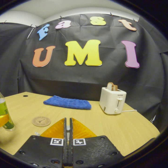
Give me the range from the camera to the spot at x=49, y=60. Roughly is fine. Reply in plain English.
Maybe 71 cm.
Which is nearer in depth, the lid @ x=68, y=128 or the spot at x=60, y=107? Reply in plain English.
The lid @ x=68, y=128 is nearer the lens.
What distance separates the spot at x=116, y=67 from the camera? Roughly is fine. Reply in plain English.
I'd say 59 cm.
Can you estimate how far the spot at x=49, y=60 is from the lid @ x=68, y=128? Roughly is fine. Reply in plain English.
About 79 cm.
